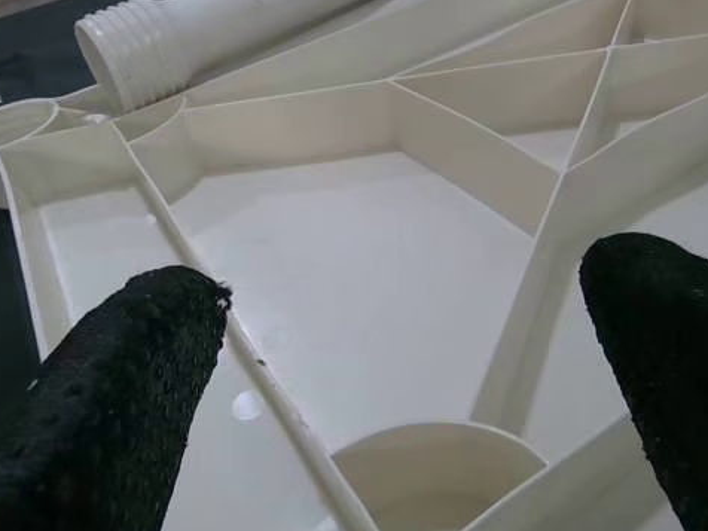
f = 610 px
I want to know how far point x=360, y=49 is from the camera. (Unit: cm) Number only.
30.5
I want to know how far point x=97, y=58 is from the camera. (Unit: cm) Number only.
27.4
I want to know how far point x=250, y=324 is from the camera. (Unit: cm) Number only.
21.3
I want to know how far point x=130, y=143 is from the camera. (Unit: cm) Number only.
27.3
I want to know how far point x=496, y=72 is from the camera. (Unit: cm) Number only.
27.0
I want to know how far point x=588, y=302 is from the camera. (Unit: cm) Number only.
10.2
